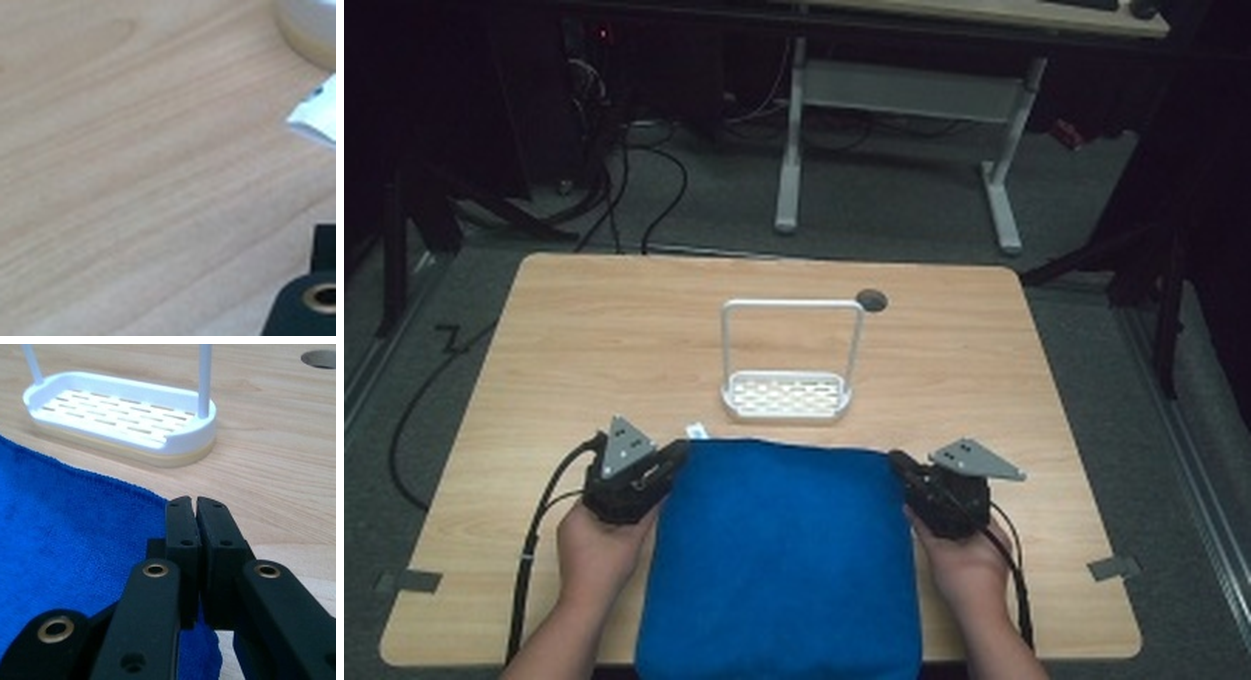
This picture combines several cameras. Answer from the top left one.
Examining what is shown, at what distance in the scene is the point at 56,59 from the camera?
0.751 ft

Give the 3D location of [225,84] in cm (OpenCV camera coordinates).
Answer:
(1.7, -2.5, 21.0)

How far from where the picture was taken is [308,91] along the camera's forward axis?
7.94 inches

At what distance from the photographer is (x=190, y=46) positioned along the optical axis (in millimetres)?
224

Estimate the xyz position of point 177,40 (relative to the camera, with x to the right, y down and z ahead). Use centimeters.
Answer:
(0.4, -4.1, 22.7)

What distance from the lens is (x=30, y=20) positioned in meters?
0.244

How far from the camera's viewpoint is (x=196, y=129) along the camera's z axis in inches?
7.83

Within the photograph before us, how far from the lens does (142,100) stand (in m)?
0.210

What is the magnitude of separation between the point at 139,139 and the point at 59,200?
2.7 cm

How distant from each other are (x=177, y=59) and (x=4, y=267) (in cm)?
8.1

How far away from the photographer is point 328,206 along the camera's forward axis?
173mm

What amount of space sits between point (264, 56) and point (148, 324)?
9.5 centimetres

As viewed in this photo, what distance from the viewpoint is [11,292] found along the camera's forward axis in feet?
0.566

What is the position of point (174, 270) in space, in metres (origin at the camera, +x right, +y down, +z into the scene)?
(0.002, 0.024, 0.169)

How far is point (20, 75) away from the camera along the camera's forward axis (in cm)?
22.5
